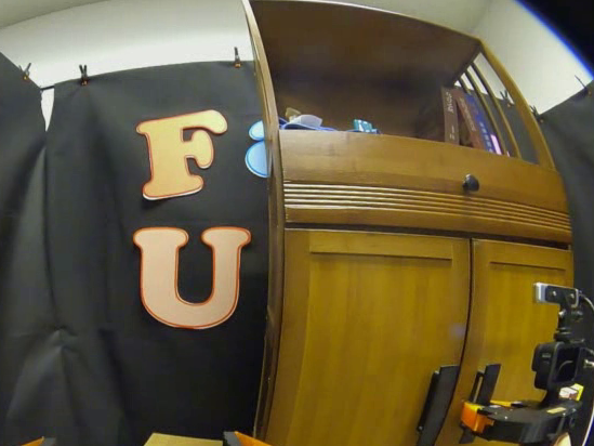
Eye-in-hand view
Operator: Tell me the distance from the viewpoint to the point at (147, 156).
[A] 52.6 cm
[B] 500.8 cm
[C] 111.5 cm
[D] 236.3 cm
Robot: C
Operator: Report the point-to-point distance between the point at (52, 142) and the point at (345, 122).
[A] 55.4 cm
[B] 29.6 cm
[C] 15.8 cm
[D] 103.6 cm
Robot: D
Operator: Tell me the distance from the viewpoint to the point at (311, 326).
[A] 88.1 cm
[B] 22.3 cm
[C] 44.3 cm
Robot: C
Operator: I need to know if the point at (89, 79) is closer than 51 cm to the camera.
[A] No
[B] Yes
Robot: A
